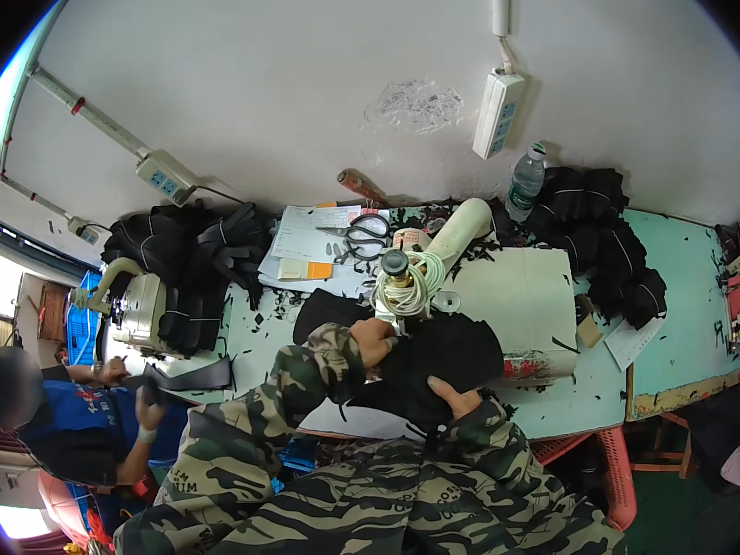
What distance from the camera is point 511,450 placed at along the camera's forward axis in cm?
29.6

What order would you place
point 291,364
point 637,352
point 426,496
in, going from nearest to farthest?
point 426,496, point 291,364, point 637,352

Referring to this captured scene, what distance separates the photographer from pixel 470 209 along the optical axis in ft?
1.187

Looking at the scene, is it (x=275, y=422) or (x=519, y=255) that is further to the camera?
(x=519, y=255)

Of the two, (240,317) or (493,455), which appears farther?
(240,317)

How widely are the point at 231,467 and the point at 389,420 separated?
0.375 m

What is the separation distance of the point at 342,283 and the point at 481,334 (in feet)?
1.129

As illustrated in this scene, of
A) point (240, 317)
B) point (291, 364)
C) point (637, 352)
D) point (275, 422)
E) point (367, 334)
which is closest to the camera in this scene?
point (275, 422)

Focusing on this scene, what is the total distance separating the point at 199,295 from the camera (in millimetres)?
668

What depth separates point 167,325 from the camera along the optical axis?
0.633m

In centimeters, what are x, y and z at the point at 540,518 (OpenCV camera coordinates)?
(19.9, 27.6, 19.2)

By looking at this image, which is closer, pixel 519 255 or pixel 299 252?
pixel 519 255

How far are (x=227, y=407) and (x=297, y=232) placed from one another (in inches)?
19.55

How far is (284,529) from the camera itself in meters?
0.163

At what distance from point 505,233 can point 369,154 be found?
33.5 cm

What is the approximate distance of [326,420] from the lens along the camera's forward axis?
0.569 m

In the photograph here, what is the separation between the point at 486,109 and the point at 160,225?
2.745 ft

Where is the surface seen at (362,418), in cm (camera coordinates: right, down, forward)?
(-1.7, 29.0, 53.8)

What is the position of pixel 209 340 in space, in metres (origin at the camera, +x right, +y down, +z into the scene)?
(-0.452, 0.168, 0.693)

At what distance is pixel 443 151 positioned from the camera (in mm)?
505

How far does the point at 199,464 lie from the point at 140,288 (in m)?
0.761

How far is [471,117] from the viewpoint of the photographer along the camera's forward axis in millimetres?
404

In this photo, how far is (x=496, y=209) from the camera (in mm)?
597
